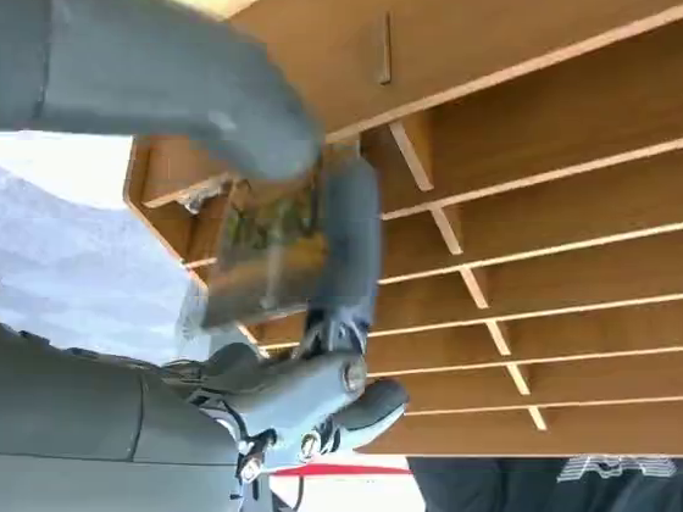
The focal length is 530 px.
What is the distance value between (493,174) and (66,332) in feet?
11.528

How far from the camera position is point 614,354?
0.581ft

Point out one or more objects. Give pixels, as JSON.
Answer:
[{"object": "card", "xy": [273, 251]}]

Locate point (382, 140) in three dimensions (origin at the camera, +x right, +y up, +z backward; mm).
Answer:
(12, 36, -168)

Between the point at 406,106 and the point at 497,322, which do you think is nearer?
the point at 406,106

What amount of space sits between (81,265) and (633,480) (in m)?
2.373

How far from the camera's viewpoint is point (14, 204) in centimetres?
189.1

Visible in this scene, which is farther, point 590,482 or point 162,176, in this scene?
point 590,482

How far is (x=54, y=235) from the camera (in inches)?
84.37

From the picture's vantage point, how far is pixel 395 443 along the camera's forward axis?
0.247 meters

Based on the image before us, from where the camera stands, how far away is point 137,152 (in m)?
0.185

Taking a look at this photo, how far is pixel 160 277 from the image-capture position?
256.6 cm

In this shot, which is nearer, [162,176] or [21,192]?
[162,176]

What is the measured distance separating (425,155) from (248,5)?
95mm

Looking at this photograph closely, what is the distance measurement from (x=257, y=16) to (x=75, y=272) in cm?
270.4

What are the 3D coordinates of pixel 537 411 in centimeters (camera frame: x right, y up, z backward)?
(7.6, -6.1, -21.2)

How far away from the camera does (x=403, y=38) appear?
0.139 m

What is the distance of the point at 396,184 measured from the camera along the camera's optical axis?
15.6 cm
